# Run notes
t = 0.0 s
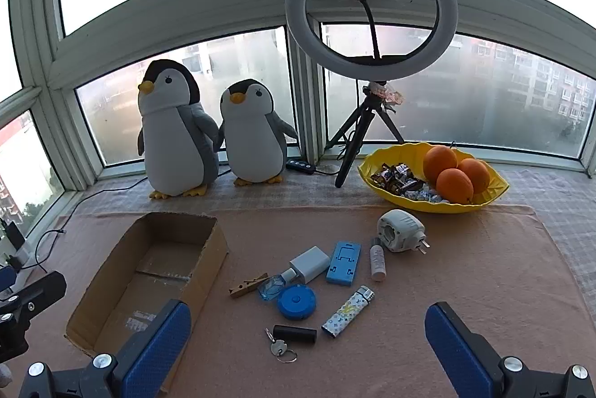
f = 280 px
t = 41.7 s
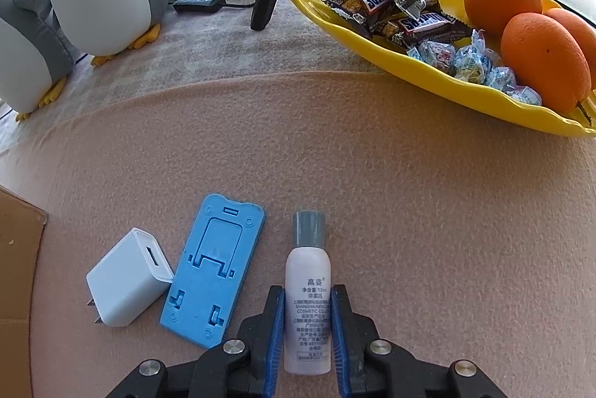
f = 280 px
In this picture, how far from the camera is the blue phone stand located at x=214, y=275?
130 millimeters.

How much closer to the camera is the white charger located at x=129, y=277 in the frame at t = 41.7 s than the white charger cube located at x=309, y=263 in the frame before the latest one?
260 millimeters.

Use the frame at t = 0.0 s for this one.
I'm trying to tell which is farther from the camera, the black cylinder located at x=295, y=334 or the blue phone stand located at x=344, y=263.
The blue phone stand.

